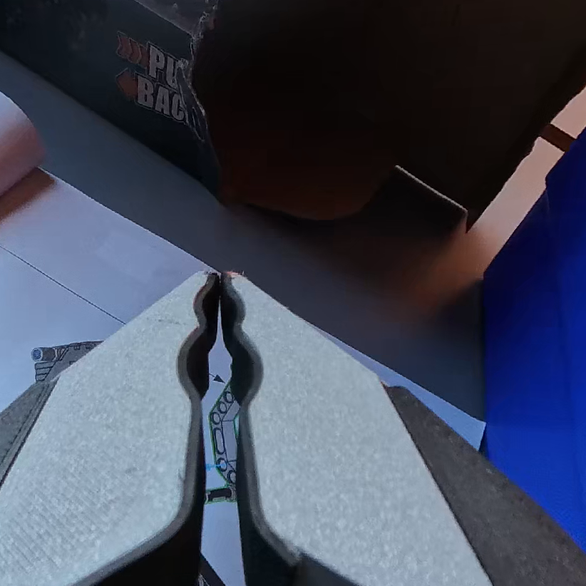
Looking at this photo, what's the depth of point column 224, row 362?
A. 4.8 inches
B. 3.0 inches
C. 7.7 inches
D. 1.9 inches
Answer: C. 7.7 inches
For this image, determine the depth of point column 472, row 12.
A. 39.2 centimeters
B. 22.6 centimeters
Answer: B. 22.6 centimeters
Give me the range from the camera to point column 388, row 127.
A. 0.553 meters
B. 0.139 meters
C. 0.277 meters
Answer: C. 0.277 meters
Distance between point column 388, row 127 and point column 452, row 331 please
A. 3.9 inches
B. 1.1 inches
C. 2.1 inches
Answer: A. 3.9 inches
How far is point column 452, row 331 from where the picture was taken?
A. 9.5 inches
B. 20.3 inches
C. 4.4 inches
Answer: A. 9.5 inches
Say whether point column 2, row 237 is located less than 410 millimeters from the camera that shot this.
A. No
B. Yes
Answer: B. Yes
